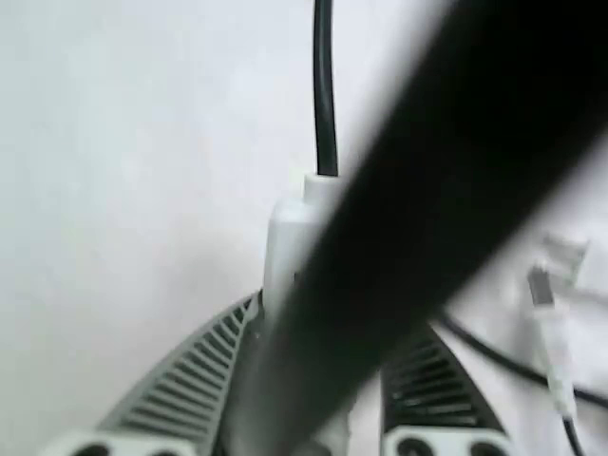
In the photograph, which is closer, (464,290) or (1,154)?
(464,290)

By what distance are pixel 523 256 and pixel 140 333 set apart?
18.4 cm

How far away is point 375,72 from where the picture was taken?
21.4 cm

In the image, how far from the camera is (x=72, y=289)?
218mm

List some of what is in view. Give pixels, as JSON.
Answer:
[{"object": "white plug", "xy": [288, 234]}]

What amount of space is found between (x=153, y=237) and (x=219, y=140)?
2.36 inches

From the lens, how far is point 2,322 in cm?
22.1

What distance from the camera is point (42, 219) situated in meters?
0.226

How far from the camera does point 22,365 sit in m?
0.215

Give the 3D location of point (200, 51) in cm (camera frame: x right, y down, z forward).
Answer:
(-5.4, -9.3, 22.5)

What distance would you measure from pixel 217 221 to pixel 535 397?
165 mm

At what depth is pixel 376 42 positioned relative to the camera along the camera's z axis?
215mm

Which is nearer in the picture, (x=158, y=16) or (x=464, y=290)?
(x=464, y=290)

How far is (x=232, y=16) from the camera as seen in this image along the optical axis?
0.741 feet

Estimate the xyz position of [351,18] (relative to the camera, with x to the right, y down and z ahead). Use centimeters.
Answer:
(2.4, -10.7, 21.8)

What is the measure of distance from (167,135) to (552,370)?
213 mm

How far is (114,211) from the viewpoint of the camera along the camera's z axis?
221 mm
